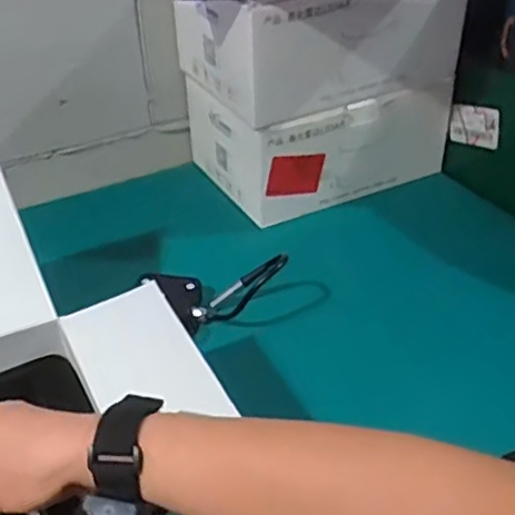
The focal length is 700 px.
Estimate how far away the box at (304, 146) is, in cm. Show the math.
Opposite edges: (191, 151), (442, 159)
Actual size ≈ 32.2 cm
Size in pixels = √((442 - 191)² + (159 - 151)²) = 251 px
Distance from the camera = focal length · actual size / size in pixels = 700 · 32.2 / 251 = 89.8 cm
